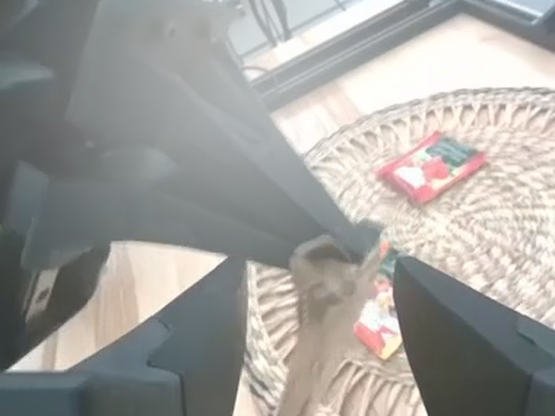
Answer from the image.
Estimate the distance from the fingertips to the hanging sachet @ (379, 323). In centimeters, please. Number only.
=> 24.3
